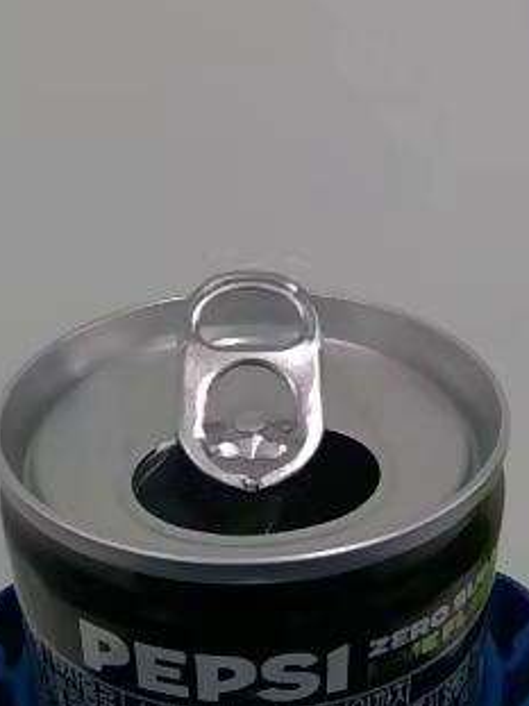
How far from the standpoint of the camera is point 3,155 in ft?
0.94

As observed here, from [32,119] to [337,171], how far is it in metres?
0.11

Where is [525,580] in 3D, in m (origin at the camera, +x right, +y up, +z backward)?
(0.118, -0.102, -0.410)

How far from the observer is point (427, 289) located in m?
0.34

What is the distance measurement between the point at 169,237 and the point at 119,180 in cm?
2.6

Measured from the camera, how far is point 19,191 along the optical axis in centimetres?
29.2

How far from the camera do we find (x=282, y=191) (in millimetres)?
316

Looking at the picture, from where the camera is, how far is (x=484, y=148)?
0.33 metres

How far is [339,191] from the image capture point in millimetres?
322

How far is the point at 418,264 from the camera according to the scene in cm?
34.0

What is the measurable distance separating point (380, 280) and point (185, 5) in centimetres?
12.3

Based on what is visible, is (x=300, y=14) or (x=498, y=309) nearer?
(x=300, y=14)

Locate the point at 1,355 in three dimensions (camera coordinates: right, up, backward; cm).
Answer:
(-9.0, 0.0, -30.7)

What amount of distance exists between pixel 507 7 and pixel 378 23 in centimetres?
5.1

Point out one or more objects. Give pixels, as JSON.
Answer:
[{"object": "can", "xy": [250, 582]}]

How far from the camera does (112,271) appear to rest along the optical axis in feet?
1.01

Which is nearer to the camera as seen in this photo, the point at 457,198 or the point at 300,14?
the point at 300,14
